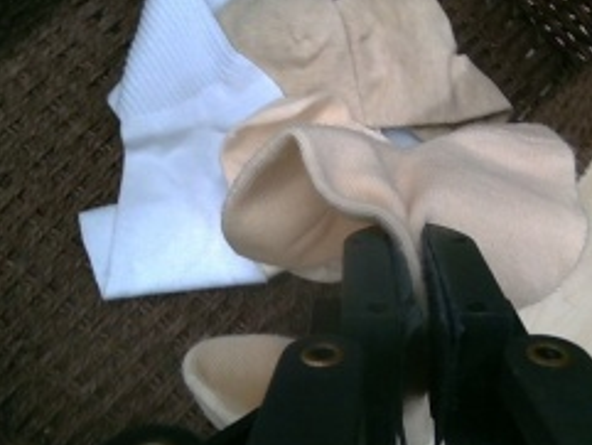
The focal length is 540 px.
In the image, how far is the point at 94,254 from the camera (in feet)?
0.93

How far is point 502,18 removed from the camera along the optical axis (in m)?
0.34

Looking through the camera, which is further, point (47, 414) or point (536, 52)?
point (536, 52)

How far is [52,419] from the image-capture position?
0.929 feet

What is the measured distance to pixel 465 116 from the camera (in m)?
0.30

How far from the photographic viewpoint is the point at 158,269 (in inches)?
11.16

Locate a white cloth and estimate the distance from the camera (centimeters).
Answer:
(165, 136), 29.0 centimeters

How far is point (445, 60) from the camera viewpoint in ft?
0.97

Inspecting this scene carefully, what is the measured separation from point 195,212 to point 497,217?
0.681ft

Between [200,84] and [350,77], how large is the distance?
0.08 meters

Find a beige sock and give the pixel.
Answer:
(472, 192)

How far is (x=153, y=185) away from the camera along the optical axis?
29.1 centimetres

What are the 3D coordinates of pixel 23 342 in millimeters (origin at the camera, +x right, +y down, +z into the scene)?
(-137, 62, 285)

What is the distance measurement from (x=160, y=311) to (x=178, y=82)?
12.1 centimetres

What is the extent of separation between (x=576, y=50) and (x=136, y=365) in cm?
32.4

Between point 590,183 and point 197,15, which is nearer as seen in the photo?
point 197,15

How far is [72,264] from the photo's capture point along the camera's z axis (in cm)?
29.1

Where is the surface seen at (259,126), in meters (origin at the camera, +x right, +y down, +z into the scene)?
(-0.017, -0.047, 0.265)
